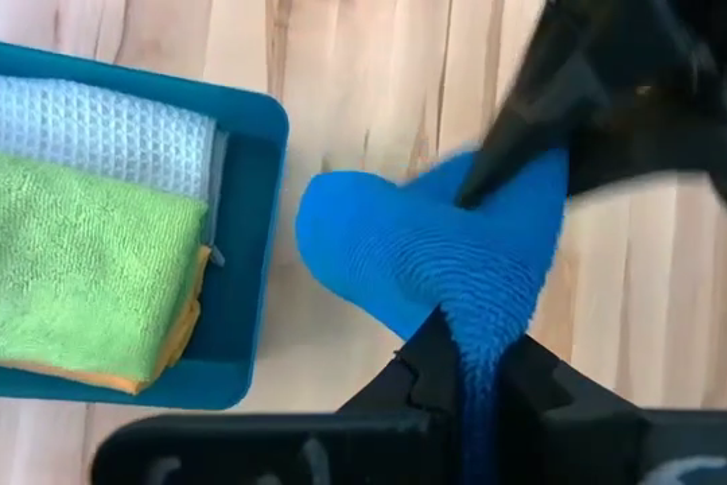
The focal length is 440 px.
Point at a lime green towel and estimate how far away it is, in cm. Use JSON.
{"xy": [93, 237], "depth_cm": 24.0}
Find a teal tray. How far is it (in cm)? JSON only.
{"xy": [205, 383], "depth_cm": 27.9}
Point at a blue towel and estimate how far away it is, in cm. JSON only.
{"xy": [408, 253], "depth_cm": 11.0}
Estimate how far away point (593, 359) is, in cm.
37.1
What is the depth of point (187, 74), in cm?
30.8
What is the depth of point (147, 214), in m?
0.249
